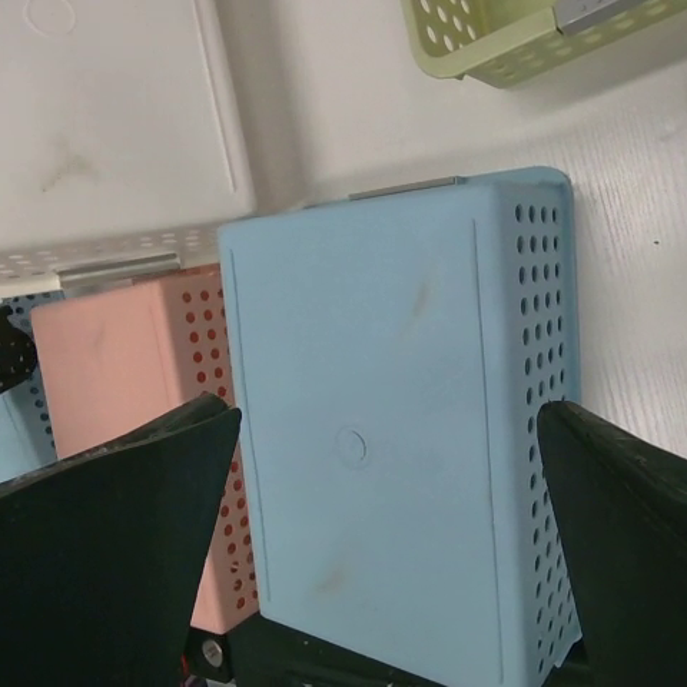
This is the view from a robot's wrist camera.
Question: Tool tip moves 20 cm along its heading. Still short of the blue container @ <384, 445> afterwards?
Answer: No.

